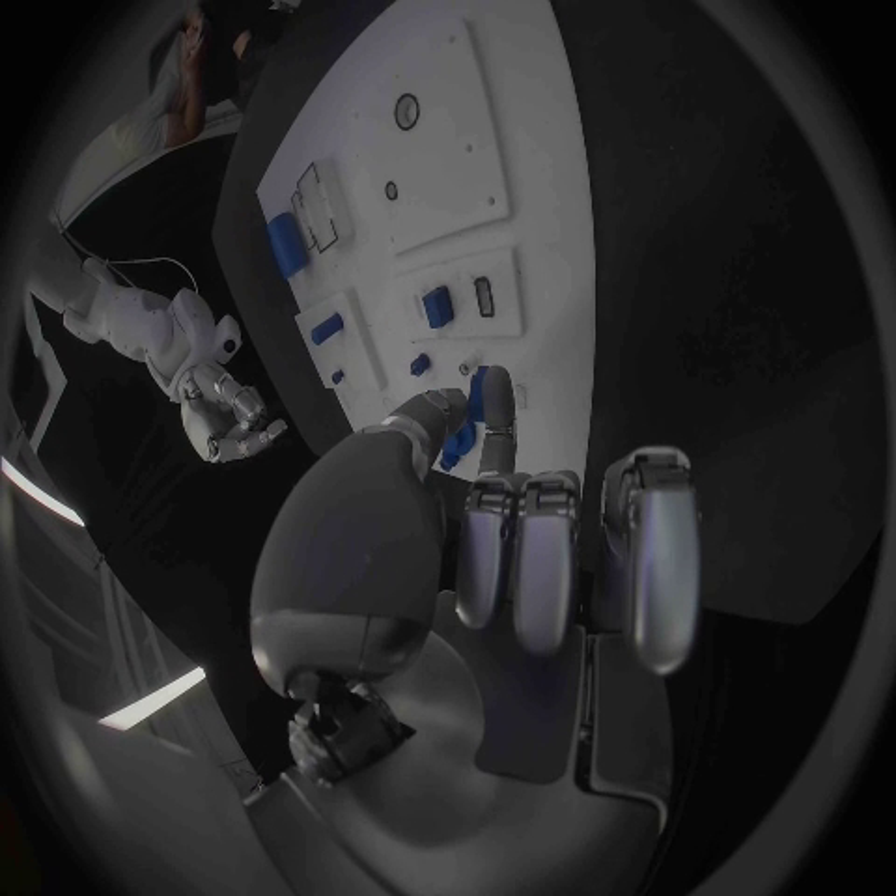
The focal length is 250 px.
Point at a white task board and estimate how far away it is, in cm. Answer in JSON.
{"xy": [350, 350], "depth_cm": 28.5}
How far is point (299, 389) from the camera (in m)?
0.500
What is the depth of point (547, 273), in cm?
14.4
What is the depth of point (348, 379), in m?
0.323
